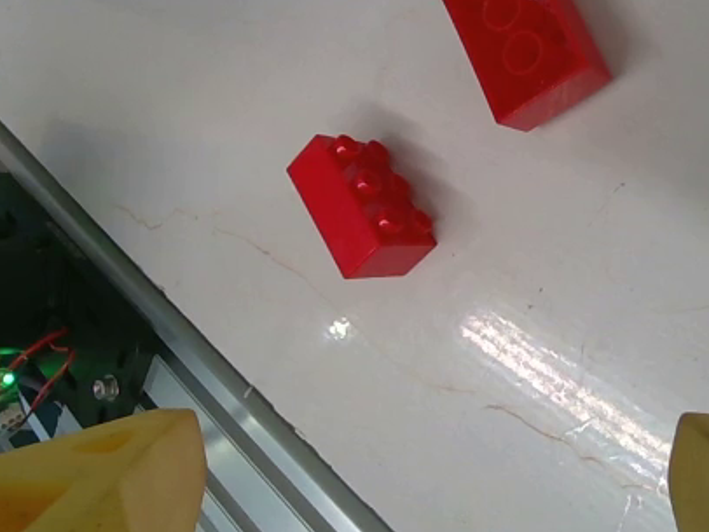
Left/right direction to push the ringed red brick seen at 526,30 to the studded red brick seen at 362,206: left.
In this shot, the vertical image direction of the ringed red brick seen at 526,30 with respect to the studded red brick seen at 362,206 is up.
